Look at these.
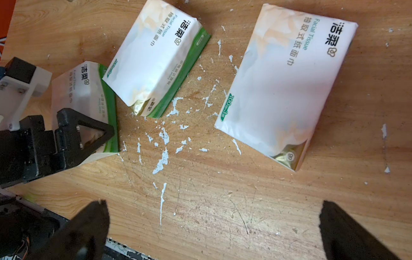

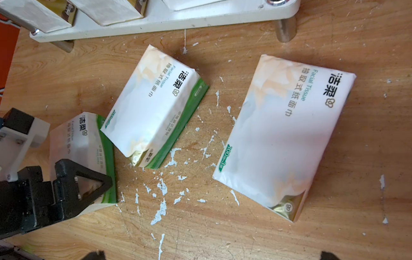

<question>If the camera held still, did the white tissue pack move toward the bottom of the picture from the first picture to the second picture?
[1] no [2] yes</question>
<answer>[2]</answer>
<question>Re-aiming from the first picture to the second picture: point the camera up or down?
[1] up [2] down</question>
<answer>[1]</answer>
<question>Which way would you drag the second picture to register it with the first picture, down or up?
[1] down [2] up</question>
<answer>[2]</answer>
